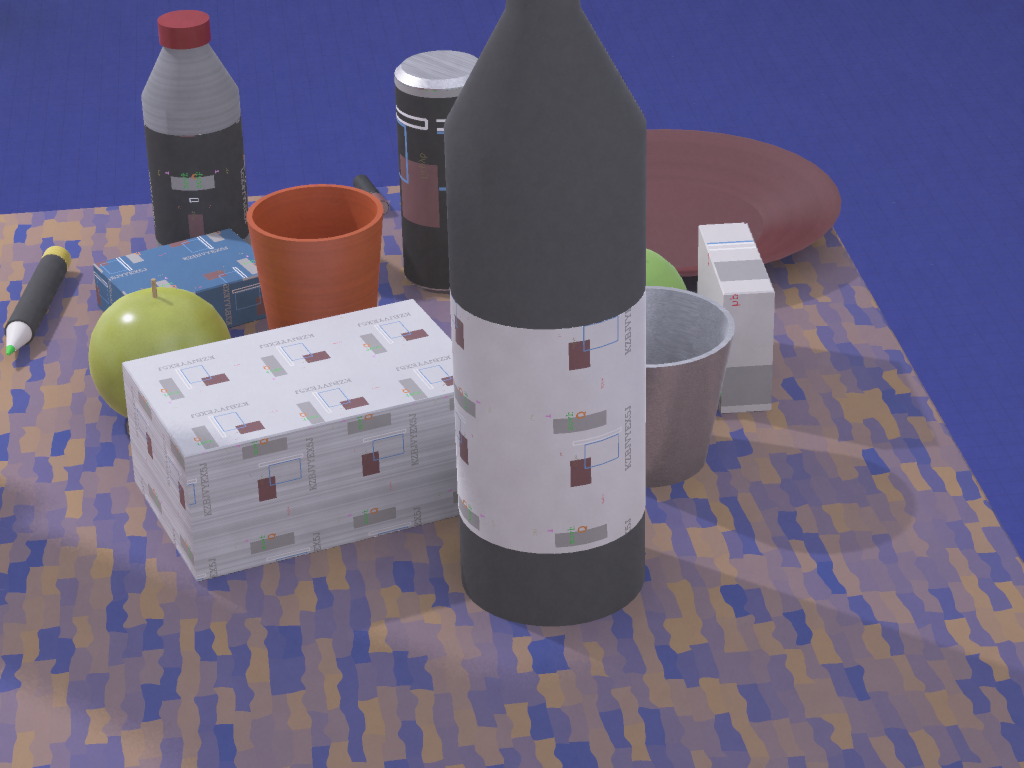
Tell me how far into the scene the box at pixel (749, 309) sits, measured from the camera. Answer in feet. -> In this image, the depth of the box at pixel (749, 309) is roughly 4.2ft.
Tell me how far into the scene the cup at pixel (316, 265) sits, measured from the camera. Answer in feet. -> In this image, the depth of the cup at pixel (316, 265) is roughly 4.3ft.
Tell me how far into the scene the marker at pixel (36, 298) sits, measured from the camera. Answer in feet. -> In this image, the depth of the marker at pixel (36, 298) is roughly 4.7ft.
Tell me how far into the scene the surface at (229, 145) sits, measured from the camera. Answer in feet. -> In this image, the depth of the surface at (229, 145) is roughly 4.8ft.
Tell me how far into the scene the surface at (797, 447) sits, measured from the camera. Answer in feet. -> In this image, the depth of the surface at (797, 447) is roughly 4.2ft.
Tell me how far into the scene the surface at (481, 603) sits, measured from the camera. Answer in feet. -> In this image, the depth of the surface at (481, 603) is roughly 3.8ft.
